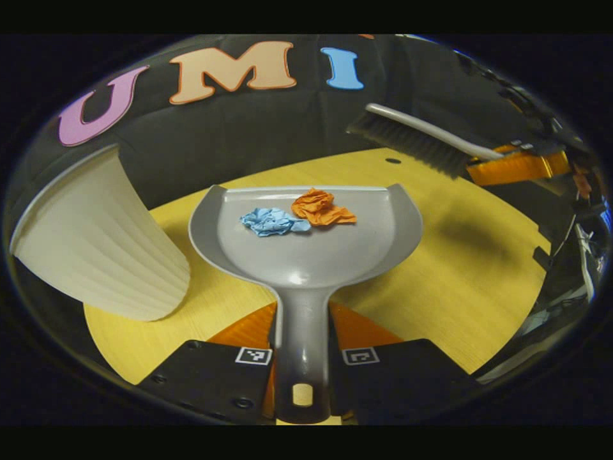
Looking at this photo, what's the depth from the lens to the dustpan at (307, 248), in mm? 166 mm
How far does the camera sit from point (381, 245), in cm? 16 cm
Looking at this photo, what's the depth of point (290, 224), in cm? 18 cm
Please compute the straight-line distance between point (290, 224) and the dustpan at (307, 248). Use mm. 30 mm
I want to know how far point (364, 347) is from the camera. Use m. 0.08 m
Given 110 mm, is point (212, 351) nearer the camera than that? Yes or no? yes
